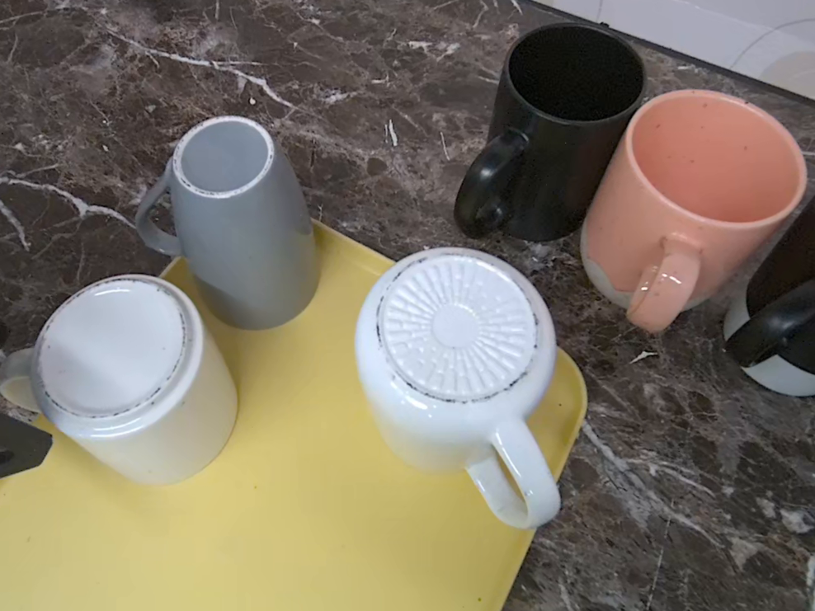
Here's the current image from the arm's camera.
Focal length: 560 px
To reach the black mug at pixel <571, 82> starting at the small grey mug at pixel <241, 217>, which would be the wrong way to move in the image, left or right?
=> left
The small white mug at pixel <125, 375> is not as close as the black mug at pixel <571, 82> to which side edge of the photo, left or right?
=> right
If fog creeps into the image from the bottom edge, which of the black mug at pixel <571, 82> or the small white mug at pixel <125, 375> is swallowed first?
=> the small white mug
